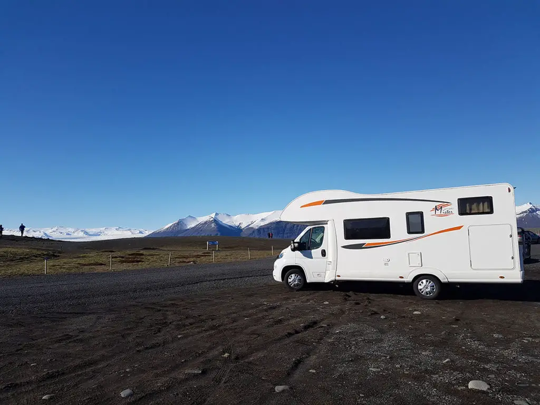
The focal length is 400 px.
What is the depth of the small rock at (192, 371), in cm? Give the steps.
Opposite edges: (184, 372), (202, 372)
Real size: about 26.8 cm
Apparent size = 202 - 184 = 18 px
Depth = focal length * real size / apparent size = 400 * 26.8 / 18 = 595.6 cm
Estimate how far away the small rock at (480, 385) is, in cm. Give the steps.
Opposite edges: (468, 383), (489, 387)
Real size: about 28.1 cm
Apparent size = sqrt((489 - 468)^2 + (387 - 383)^2) = 21 px
Depth = focal length * real size / apparent size = 400 * 28.1 / 21 = 535.2 cm
